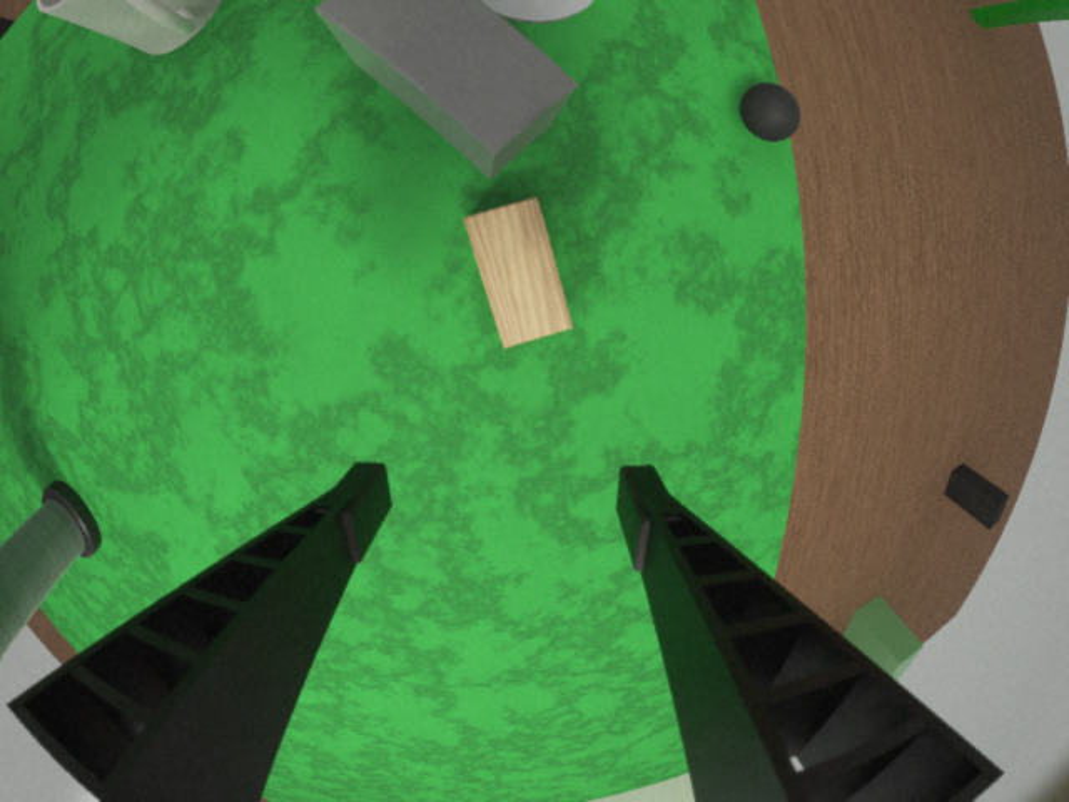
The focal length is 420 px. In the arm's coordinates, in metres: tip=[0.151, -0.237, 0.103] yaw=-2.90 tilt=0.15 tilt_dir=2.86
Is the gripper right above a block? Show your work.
Block: at (518, 271)
Where the gripper would land: (488, 356)
Offset right in the image ~ 0.015 m
Offset up in the image ~ 0.053 m
Image right, in the arm's axes = (cos(yaw), sin(yaw)) = (cos(-2.90), sin(-2.90)) = (-0.971, -0.239)
Image up, in the arm's axes = (-sin(yaw), cos(yaw)) = (0.239, -0.971)
Move = offset right * image right + offset up * image up = 0.015 * (-0.971, -0.239) + 0.053 * (0.239, -0.971) = (-0.002, -0.055) m
New position = tip + move = (0.151, -0.237) + (-0.002, -0.055) = (0.149, -0.292) m
Length of the move = sqrt((-0.002)**2 + (-0.055)**2) = 0.055 m
Lined up (within 0.02 m)? 0.055 >= 0.02, so no
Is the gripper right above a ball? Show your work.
Ball: at (770, 112)
Where the gripper would land: (488, 356)
Offset right in the image ~ 0.161 m
Offset up in the image ~ 0.156 m
Image right, in the arm's axes = (cos(yaw), sin(yaw)) = (cos(-2.90), sin(-2.90)) = (-0.971, -0.239)
Image up, in the arm's axes = (-sin(yaw), cos(yaw)) = (0.239, -0.971)
Move = offset right * image right + offset up * image up = 0.161 * (-0.971, -0.239) + 0.156 * (0.239, -0.971) = (-0.119, -0.190) m
New position = tip + move = (0.151, -0.237) + (-0.119, -0.190) = (0.032, -0.427) m
Length of the move = sqrt((-0.119)**2 + (-0.190)**2) = 0.224 m
Lined up (within 0.02 m)? 0.224 >= 0.02, so no
